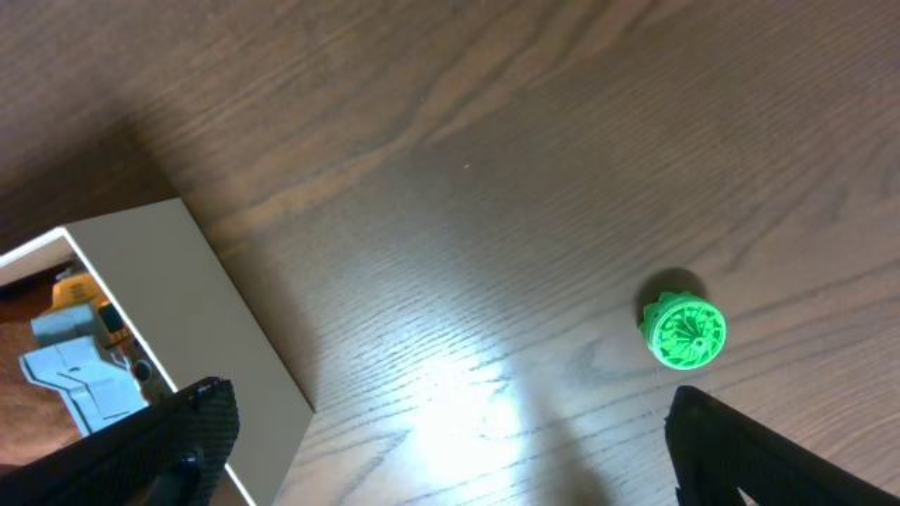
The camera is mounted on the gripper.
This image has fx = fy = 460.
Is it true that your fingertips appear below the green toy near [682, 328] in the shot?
yes

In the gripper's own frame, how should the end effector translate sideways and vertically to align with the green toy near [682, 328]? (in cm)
16.0 centimeters right, 10.5 centimeters down

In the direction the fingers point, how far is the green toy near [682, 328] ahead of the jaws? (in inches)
7.4 inches

